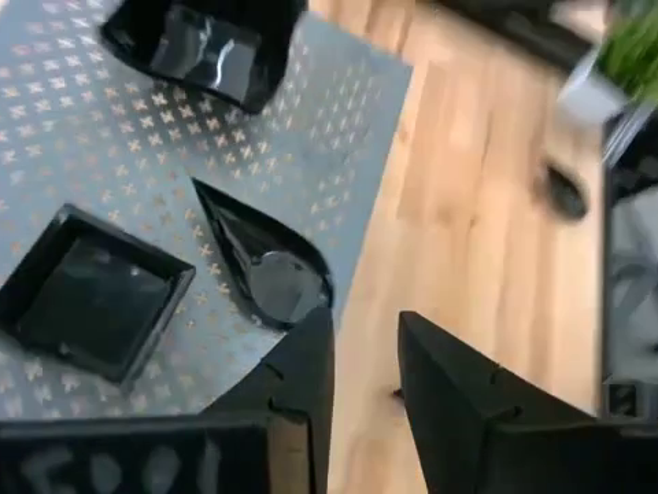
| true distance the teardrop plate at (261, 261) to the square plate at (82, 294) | 8.3 centimeters |
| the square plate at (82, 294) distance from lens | 19.4 centimeters |
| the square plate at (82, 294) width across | 6.3 centimeters |
